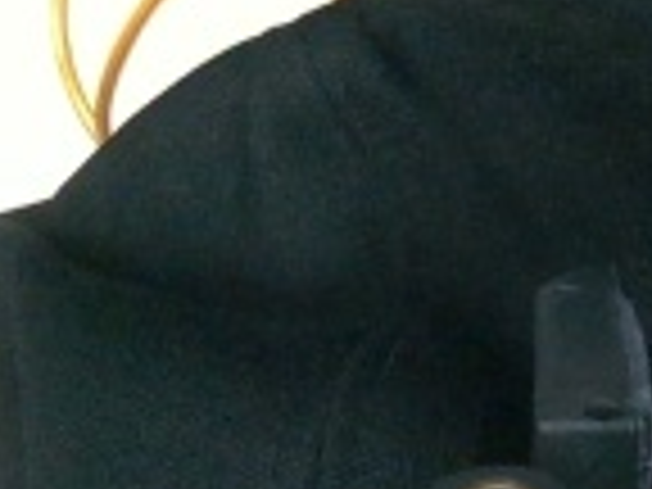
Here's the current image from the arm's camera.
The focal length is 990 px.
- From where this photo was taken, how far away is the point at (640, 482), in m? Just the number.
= 0.076
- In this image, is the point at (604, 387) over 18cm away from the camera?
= no
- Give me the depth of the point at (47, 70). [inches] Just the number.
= 20.1
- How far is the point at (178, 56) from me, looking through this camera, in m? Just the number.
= 0.511
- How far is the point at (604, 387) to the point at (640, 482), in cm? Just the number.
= 0.9
